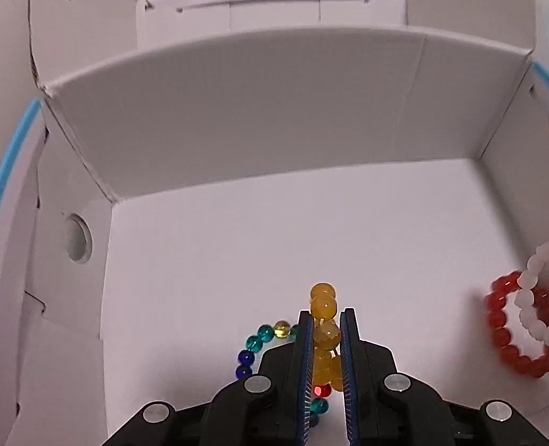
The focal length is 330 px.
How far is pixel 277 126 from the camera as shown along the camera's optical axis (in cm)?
21.3

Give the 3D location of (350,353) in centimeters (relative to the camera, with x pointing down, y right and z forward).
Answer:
(3.7, 2.1, 8.5)

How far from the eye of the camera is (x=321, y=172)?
251 millimetres

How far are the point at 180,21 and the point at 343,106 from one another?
10.48 inches

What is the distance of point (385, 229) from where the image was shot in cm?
22.1

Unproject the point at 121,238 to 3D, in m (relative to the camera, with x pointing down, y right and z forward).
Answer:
(0.010, -0.118, 0.232)

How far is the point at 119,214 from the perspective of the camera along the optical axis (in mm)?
243

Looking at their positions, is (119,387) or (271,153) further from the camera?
(271,153)

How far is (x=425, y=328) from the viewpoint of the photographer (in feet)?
0.595

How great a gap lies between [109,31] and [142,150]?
0.530 ft

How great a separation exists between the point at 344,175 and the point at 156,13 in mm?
309

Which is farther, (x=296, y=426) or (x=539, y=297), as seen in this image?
(x=539, y=297)

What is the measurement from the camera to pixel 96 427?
151 millimetres

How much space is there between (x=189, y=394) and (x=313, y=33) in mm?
217

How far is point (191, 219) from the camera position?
9.28 inches

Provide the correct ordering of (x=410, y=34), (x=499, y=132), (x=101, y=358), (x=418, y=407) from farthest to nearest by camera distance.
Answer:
(x=499, y=132) → (x=101, y=358) → (x=410, y=34) → (x=418, y=407)

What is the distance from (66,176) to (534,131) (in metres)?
0.323

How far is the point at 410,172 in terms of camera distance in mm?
247

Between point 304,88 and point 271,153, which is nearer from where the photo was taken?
point 304,88

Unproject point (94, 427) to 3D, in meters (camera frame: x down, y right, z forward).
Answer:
(0.119, -0.117, 0.149)

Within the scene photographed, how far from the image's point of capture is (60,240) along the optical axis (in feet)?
0.561

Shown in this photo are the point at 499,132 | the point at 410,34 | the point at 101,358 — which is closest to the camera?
the point at 410,34

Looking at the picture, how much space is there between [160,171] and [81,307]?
0.111 m
